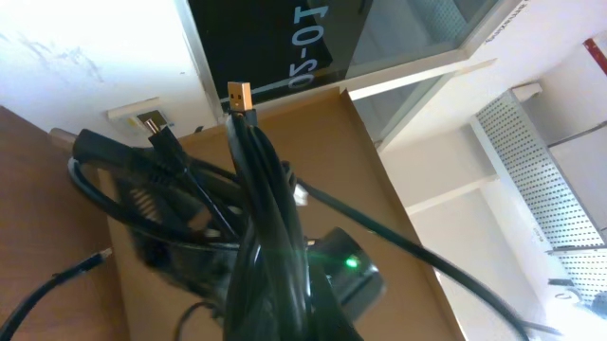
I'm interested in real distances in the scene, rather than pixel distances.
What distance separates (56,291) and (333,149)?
749mm

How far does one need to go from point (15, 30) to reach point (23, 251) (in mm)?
358

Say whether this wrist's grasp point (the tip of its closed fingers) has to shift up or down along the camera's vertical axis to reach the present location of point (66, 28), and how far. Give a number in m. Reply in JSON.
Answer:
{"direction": "up", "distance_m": 0.263}

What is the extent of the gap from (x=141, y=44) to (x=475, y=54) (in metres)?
1.175

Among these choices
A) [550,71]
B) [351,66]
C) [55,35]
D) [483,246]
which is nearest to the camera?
[55,35]

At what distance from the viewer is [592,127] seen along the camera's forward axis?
1.549m

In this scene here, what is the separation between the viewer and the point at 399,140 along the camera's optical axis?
2.007 metres

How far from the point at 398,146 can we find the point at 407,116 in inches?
17.31

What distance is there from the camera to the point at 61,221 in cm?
64.8

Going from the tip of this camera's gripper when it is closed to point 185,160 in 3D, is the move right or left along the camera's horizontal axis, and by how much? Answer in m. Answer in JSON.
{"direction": "left", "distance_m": 0.073}

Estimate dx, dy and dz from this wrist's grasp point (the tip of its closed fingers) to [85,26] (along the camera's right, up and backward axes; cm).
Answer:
(-35.6, 27.2, -40.3)

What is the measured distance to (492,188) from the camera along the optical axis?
7.341 feet

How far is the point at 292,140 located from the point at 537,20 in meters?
0.996

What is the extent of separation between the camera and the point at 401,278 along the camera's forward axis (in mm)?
837

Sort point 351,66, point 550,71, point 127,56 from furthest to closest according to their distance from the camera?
point 550,71 → point 351,66 → point 127,56

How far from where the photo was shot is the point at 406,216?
2.888 feet

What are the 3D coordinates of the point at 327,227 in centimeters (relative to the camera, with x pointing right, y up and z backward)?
(6.7, -16.2, -88.2)

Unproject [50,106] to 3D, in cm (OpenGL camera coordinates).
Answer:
(-52.4, 13.4, -63.0)

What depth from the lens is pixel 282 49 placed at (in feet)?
2.751

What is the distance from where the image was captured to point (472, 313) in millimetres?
2156

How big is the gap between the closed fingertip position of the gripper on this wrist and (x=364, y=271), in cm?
19.2

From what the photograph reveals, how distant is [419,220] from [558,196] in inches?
34.39

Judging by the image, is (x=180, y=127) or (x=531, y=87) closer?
(x=180, y=127)

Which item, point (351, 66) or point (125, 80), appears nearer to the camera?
point (125, 80)

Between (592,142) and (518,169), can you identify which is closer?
(592,142)

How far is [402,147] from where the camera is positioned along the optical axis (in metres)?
2.204

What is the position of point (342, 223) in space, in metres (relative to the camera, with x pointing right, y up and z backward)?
(0.111, -0.149, -0.887)
